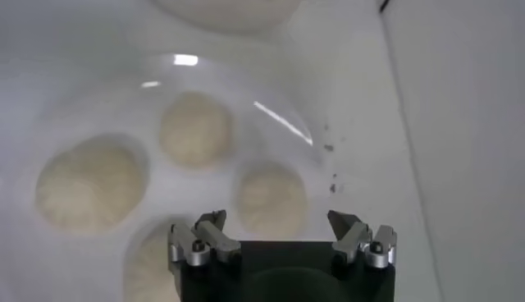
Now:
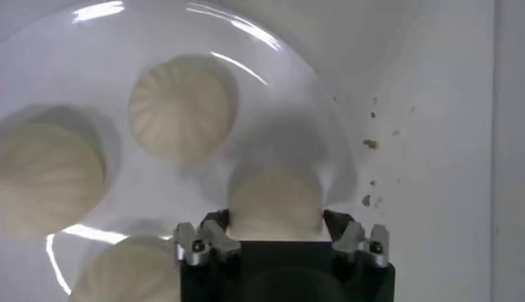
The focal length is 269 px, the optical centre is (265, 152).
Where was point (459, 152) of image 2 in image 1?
[390, 150]
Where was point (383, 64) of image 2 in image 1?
[328, 93]
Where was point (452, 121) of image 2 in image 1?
[381, 128]
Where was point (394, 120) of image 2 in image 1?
[342, 130]
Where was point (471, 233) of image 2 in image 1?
[408, 207]
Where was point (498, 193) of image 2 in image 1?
[421, 177]
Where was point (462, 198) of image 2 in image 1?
[398, 182]
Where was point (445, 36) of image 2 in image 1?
[366, 73]
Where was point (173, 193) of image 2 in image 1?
[190, 193]
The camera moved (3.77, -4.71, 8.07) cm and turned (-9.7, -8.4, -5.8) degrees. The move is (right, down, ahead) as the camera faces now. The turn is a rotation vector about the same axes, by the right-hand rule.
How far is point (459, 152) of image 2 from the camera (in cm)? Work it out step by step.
In image 1: (390, 150)
Lens distortion: small
With the camera's turn undone = (390, 150) rotated by (9.7, 8.4, 5.8) degrees = (446, 118)
Parallax in y = 118 − 152 = -34 px
Pixels from centre = 118 − 152 = -34 px
Depth = (focal length × move down − pixels from centre × move ahead) ÷ parallax = (269 × (-4.71) − (-34) × 8.07) ÷ (-34) = (-1266.99 − (-274.38)) ÷ (-34) = -992.61 ÷ (-34) = 29.2 cm
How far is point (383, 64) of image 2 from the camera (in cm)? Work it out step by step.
In image 1: (328, 93)
Lens distortion: small
With the camera's turn undone = (328, 93) rotated by (9.7, 8.4, 5.8) degrees = (385, 48)
Parallax in y = 48 − 64 = -16 px
Pixels from centre = 48 − 152 = -104 px
Depth = (focal length × move down − pixels from centre × move ahead) ÷ parallax = (269 × (-4.71) − (-104) × 8.07) ÷ (-16) = (-1266.99 − (-839.28)) ÷ (-16) = -427.71 ÷ (-16) = 26.7 cm
